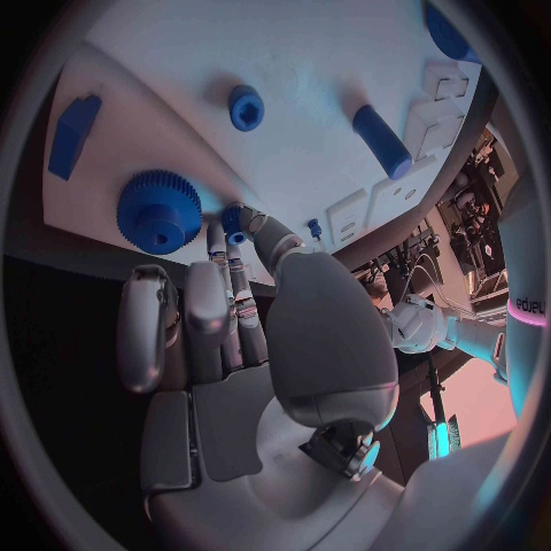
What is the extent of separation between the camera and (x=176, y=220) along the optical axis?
84mm

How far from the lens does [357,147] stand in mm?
88

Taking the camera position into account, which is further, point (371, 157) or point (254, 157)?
point (371, 157)

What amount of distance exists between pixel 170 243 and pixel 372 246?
1.590 feet

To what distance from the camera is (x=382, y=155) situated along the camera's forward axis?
59 millimetres

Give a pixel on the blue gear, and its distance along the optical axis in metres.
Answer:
[158,211], 0.074 metres

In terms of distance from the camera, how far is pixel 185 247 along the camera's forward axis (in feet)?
0.458

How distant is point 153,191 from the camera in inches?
2.62

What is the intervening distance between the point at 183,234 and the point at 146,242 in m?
0.027

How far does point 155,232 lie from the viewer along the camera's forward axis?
0.080 m

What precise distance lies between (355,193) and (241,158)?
14.0cm

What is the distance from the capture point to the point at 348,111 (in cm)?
6.3

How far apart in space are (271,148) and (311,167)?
0.036 m

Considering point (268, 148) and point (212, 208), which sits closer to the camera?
point (268, 148)

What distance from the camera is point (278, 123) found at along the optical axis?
64 millimetres

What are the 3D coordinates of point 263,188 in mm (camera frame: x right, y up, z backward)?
(-6, 49, -102)

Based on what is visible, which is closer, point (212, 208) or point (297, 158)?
point (297, 158)

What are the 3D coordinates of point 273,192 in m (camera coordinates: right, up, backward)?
(0.002, 0.050, -0.110)
